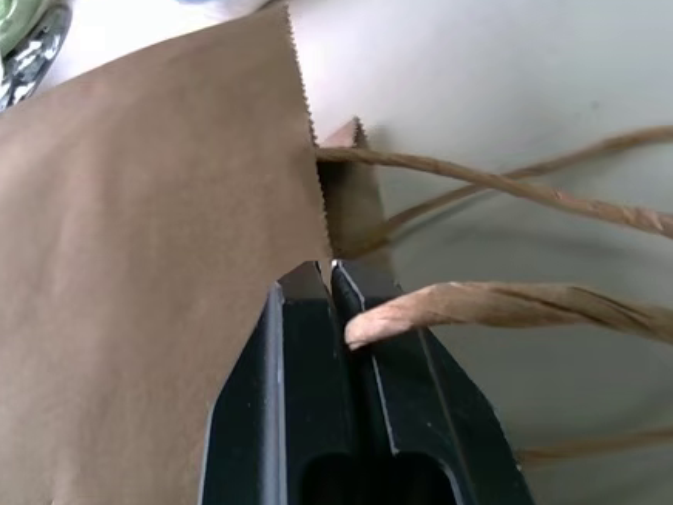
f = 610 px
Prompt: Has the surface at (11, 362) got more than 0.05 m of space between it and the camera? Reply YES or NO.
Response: YES

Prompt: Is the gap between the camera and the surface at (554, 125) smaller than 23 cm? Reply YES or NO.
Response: YES

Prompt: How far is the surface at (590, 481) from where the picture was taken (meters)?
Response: 0.116 m

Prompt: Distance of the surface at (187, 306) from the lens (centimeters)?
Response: 12.3 cm

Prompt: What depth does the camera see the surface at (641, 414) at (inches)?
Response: 4.6 in

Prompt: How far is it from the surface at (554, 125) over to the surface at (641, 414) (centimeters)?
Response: 7.6 cm

